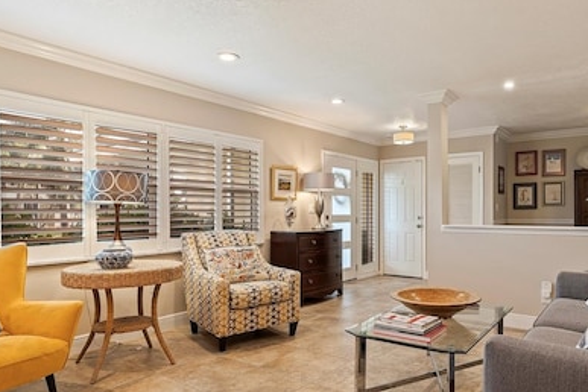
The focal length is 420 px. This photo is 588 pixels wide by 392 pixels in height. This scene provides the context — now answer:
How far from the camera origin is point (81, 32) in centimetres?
308

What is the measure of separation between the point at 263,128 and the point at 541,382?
13.8ft

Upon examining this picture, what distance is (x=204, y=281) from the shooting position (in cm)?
350

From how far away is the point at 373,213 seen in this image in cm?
703

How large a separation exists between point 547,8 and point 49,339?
3495mm

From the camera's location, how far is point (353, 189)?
6603 millimetres

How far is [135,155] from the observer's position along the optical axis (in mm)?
3909

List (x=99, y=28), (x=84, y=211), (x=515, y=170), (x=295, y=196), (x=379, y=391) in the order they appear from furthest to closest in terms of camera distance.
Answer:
(x=515, y=170) → (x=295, y=196) → (x=84, y=211) → (x=99, y=28) → (x=379, y=391)

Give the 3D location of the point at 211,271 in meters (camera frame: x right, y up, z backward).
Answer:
(-0.71, -0.67, -3.77)

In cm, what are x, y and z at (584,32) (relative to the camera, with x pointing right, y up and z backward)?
(203, 114, -275)

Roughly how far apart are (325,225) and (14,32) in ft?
13.0

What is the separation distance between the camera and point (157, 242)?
4029mm

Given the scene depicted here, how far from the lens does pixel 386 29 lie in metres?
2.83

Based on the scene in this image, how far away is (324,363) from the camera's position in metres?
3.00

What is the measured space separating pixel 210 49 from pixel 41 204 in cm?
173

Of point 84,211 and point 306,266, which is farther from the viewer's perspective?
point 306,266

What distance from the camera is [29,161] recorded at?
3.28m

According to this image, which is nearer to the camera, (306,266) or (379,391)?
(379,391)

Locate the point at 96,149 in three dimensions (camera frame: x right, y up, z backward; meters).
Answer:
(-1.62, 0.38, -3.65)

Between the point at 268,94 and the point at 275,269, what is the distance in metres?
1.84

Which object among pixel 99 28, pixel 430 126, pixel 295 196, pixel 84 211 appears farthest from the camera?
pixel 295 196

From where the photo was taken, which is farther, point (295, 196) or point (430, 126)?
point (295, 196)

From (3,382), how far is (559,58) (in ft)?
14.0
